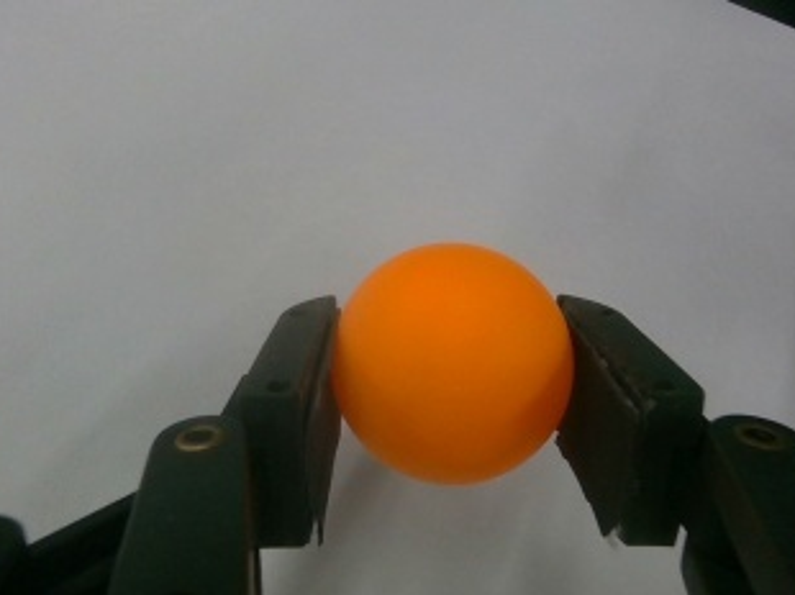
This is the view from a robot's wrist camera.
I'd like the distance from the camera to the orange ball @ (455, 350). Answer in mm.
Looks like 69 mm.
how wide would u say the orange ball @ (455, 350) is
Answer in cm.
Maybe 3.4 cm.
